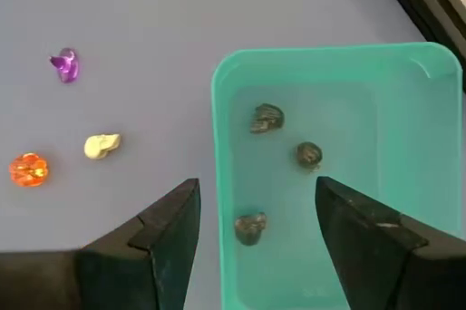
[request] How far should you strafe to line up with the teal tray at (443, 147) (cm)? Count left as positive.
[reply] -10.3
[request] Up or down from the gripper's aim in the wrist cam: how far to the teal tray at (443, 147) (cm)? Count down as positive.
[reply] -0.1
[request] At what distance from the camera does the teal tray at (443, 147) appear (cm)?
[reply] 15.4
